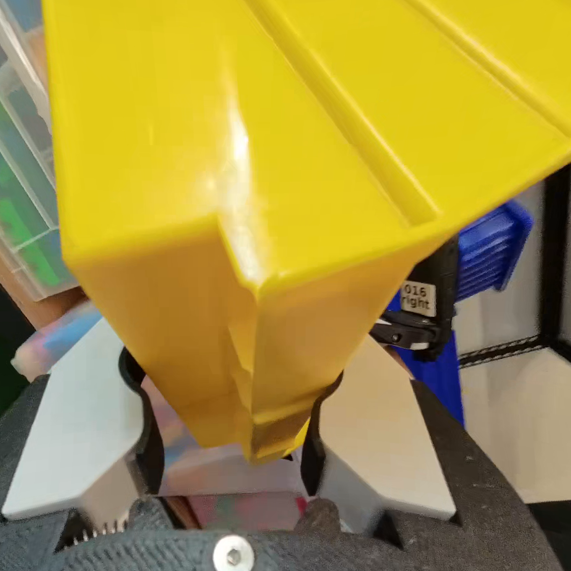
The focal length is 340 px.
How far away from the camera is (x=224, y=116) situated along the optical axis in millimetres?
72

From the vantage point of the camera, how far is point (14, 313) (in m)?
0.44

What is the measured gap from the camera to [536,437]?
1.42 m

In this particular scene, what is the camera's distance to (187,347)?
0.08m

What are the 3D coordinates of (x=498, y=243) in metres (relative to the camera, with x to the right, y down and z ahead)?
(0.358, -0.061, 0.667)

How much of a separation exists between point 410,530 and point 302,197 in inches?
2.36

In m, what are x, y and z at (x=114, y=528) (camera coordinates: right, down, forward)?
(-0.035, 0.049, 0.057)

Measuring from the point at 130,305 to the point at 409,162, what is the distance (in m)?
0.06

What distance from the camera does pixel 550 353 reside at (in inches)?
49.75

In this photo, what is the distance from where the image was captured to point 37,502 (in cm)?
5.0

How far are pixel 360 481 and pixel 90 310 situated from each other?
43.3cm

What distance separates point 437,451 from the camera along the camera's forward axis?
0.07 m

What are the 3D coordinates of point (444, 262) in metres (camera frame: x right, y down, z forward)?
(0.129, -0.014, 0.317)

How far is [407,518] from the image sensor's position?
58 mm

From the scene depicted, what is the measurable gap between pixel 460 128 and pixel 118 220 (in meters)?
0.06

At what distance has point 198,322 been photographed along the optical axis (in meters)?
0.07
